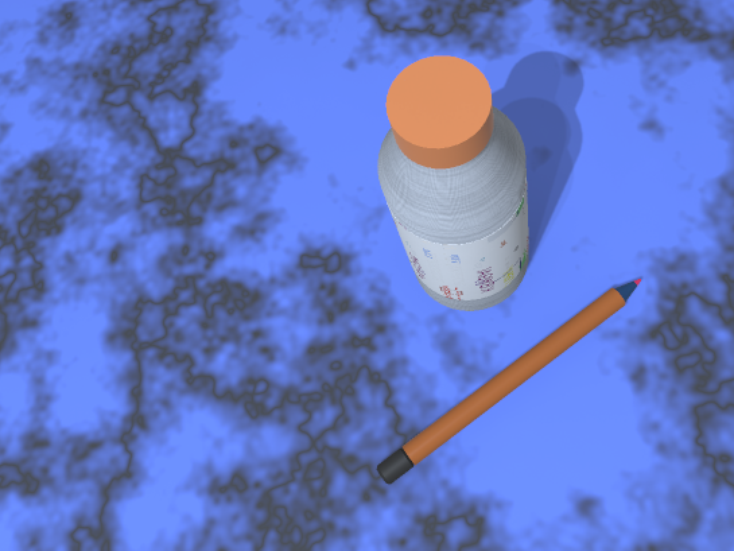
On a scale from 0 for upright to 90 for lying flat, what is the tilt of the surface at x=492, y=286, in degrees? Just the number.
0
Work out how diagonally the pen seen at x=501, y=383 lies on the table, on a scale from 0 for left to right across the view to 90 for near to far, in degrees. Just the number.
35
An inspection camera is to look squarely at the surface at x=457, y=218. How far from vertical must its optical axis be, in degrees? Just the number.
66
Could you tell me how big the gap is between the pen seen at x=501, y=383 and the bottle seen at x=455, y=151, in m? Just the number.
0.023
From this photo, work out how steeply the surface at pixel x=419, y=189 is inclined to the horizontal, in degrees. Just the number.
66
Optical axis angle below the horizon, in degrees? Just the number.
68
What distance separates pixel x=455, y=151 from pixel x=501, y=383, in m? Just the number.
0.121
